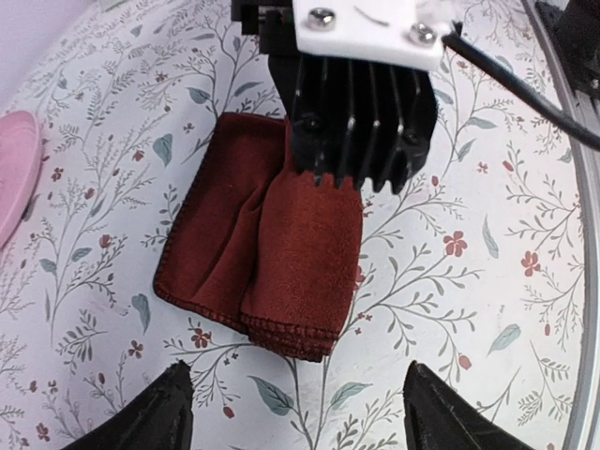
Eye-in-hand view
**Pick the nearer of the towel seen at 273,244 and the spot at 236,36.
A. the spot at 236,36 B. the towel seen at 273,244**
B. the towel seen at 273,244

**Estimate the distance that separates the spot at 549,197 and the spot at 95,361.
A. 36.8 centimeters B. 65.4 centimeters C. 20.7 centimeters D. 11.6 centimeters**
A. 36.8 centimeters

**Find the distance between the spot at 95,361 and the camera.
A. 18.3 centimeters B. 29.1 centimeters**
A. 18.3 centimeters

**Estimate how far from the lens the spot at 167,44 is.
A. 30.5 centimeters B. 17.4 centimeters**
A. 30.5 centimeters

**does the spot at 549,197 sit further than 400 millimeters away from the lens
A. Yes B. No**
B. No

